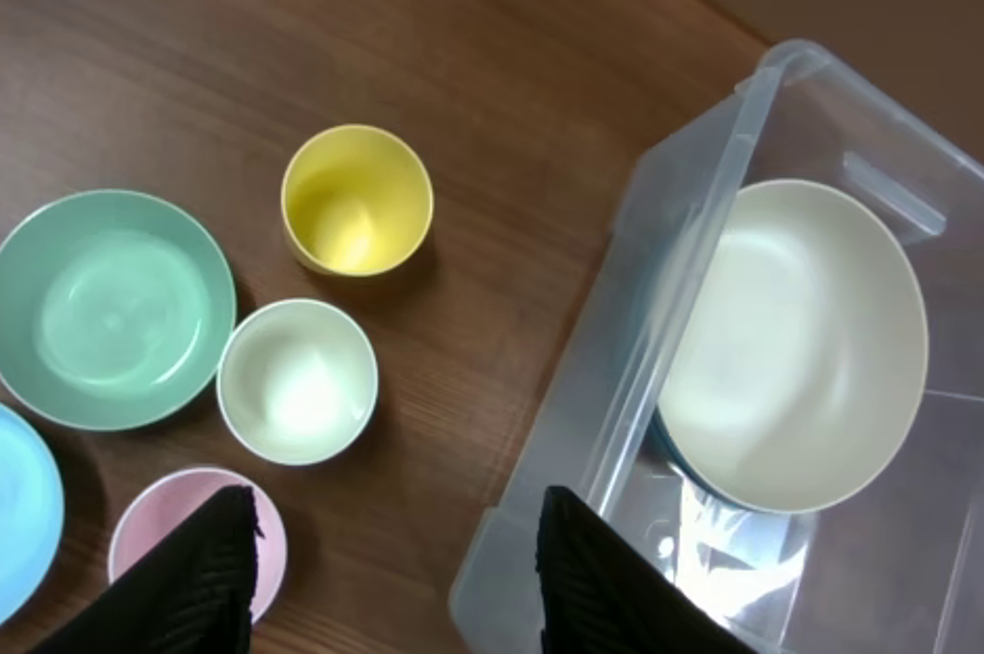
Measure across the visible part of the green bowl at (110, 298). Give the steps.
Physical span ≈ 12.1 cm
Opposite edges: (107, 191), (107, 428)
Span in pixels = 428 - 191 = 237 px
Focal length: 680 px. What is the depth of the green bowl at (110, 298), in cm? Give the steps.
Distance = focal length · physical span / span in pixels = 680 · 12.1 / 237 = 34.7 cm
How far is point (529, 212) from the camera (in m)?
0.458
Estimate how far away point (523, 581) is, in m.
0.352
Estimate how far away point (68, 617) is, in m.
0.356
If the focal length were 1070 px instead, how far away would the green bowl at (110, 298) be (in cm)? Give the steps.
Distance = focal length · physical span / span in pixels = 1070 · 12.1 / 237 = 54.6 cm
